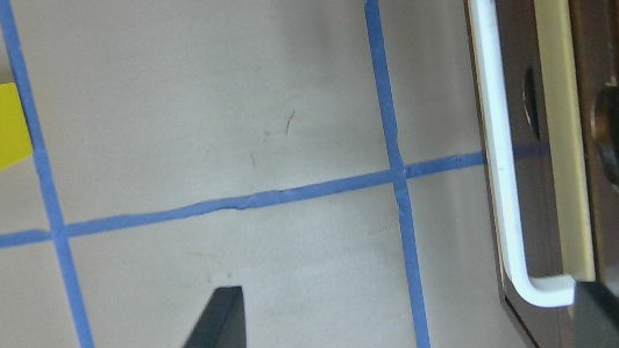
In which lateral direction, left or right, does the white bar handle sit relative to the gripper?
Horizontally, the white bar handle is offset from the gripper to the right.
In the direction the gripper is pointing, how far off is the white bar handle? I need it in m. Roughly is fine.
The along-axis distance from the fingertips to the white bar handle works out to 0.07 meters.
